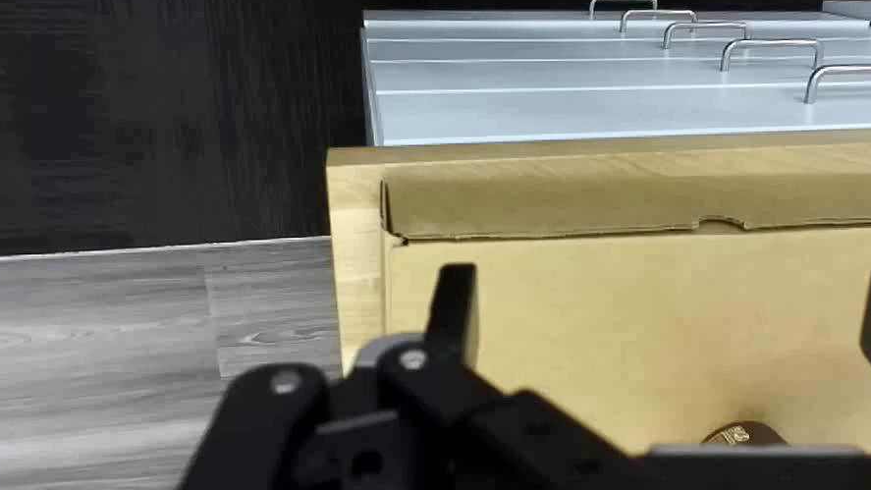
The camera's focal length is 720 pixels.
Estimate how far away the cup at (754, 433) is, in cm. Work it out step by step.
True size ≈ 3.6 cm
Endpoints: (710, 433), (778, 433)
Apparent size = 778 − 710 = 68 px
Depth = focal length × true size / apparent size = 720 × 3.6 / 68 = 38.1 cm
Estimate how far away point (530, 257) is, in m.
0.329
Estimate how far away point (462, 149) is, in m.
0.411
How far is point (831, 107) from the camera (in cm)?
55.1
